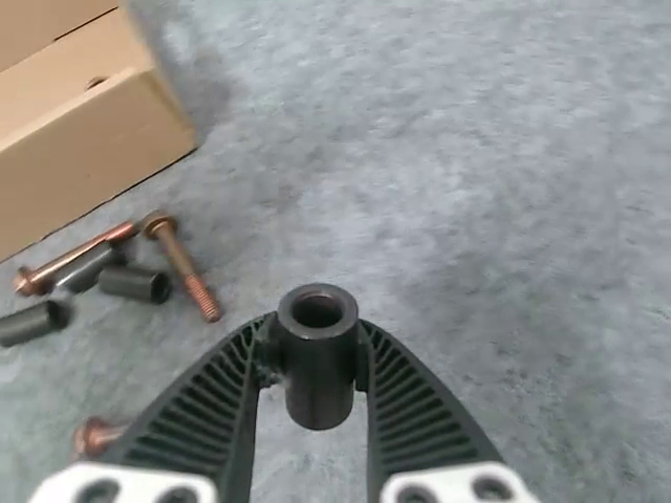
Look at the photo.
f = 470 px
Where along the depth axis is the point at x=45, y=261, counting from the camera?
The camera is 293 mm from the point at x=45, y=261.

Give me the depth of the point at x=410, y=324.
231 mm or so.

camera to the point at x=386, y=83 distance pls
Around 298 mm.

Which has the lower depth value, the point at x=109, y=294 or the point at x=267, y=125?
The point at x=109, y=294 is nearer the lens.

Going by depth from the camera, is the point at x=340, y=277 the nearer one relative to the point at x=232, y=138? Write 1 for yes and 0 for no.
1

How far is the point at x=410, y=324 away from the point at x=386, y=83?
Estimated: 157 mm.

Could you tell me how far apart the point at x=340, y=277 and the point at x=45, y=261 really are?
~188 mm

